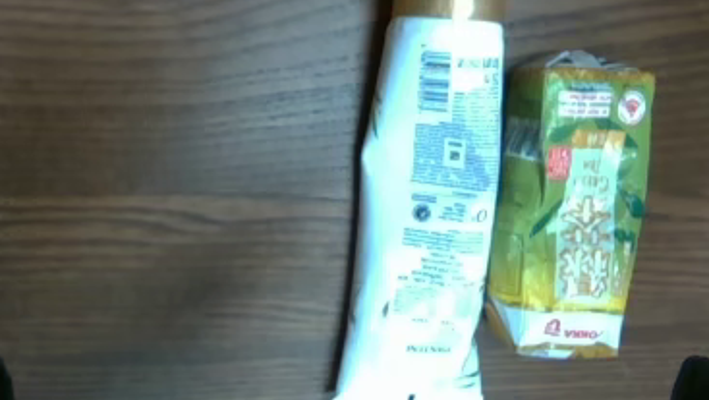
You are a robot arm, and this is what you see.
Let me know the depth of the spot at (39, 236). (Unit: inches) 10.7in
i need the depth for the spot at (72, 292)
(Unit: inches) 10.9in
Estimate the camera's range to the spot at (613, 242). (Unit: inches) 10.9in
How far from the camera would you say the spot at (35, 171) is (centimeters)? 26.8cm
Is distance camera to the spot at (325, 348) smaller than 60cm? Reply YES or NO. YES
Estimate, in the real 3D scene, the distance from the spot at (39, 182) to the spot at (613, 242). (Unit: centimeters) 25.1cm
